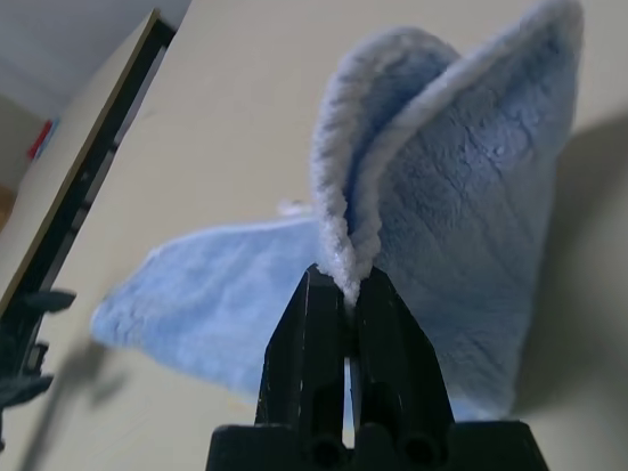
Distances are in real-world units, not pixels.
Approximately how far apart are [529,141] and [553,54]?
0.089ft

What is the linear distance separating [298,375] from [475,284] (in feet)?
0.32

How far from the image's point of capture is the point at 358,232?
0.383ft

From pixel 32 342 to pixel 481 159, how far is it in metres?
0.44

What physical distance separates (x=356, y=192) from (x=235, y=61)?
20.92 inches

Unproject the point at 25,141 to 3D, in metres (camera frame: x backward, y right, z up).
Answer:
(-2.297, -1.526, 0.496)

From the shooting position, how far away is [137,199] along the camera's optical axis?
0.60m

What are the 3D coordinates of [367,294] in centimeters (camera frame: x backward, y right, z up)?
(-10.3, 1.2, -1.3)

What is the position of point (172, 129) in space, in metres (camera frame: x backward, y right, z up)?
(-0.649, -0.207, 0.155)

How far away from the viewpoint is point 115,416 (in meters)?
0.35

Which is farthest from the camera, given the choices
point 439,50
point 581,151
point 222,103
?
point 222,103

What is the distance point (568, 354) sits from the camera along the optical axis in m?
0.16

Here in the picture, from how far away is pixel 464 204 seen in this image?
146 mm

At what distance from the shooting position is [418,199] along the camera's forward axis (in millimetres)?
138

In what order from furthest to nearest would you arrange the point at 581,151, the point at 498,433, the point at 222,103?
the point at 222,103, the point at 581,151, the point at 498,433

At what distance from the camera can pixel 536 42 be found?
0.13 meters

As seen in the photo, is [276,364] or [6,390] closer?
[276,364]

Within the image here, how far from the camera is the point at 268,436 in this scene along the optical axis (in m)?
0.07

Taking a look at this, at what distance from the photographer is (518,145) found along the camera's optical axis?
14.7cm

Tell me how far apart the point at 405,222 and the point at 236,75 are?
47.6 cm

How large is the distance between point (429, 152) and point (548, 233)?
0.280 ft

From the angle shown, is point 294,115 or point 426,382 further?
point 294,115

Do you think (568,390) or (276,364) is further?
(568,390)
